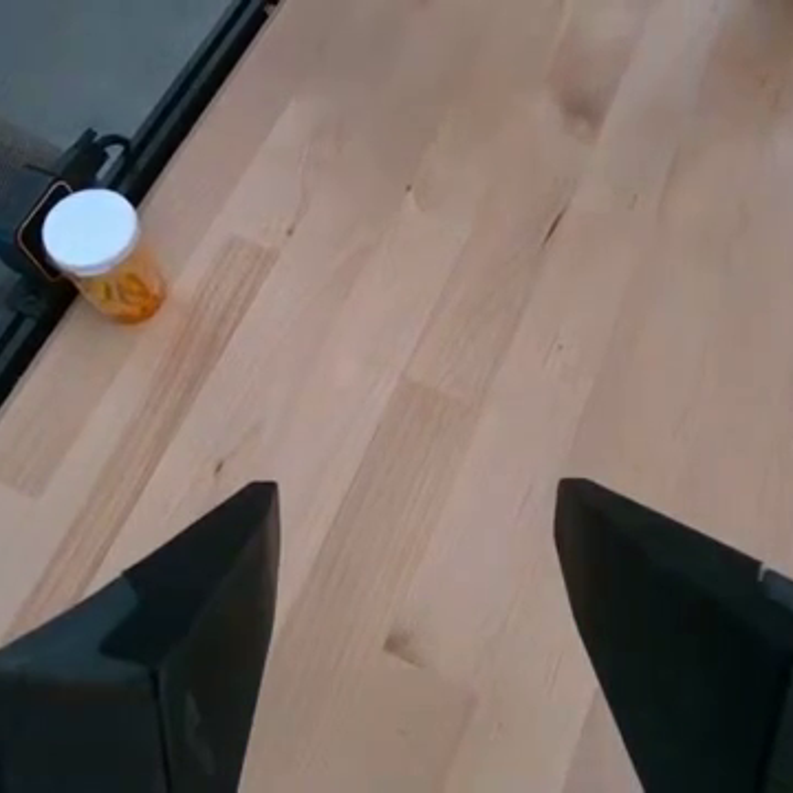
Question: Checking alignment with the bottle near (93, 245): does the arm go left or right? Use a full sentence.
Answer: To center on the bottle near (93, 245), the arm must translate left.

Question: After a 100 mm push forward along its pointing axis, is the end effector still shy of the bottle near (93, 245)? Reply YES or NO.
Answer: YES

